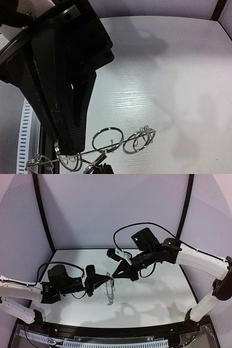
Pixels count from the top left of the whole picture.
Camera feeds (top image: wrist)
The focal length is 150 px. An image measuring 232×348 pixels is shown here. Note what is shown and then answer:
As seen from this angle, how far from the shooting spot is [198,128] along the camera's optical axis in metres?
0.357

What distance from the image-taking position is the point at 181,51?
49.3 centimetres

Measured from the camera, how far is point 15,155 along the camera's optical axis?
1.039 ft

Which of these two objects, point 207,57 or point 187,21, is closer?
point 207,57

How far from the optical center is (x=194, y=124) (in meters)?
0.362

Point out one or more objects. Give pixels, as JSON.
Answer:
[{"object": "edge-on ring", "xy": [98, 161]}]

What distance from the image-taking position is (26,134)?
350 mm

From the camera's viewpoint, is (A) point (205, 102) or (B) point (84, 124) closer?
(B) point (84, 124)

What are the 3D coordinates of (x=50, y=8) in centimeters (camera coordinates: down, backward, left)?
(-6.2, -9.9, 4.9)

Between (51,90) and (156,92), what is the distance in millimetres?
364

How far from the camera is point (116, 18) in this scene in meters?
0.587

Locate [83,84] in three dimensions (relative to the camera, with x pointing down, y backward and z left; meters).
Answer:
(-0.002, -0.122, 0.026)

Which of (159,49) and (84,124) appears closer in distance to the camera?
(84,124)

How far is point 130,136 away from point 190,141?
16.0 cm

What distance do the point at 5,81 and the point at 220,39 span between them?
731 mm

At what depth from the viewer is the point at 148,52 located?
0.486m

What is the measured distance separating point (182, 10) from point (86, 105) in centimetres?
72.5

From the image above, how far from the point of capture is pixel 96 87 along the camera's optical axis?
0.422 m
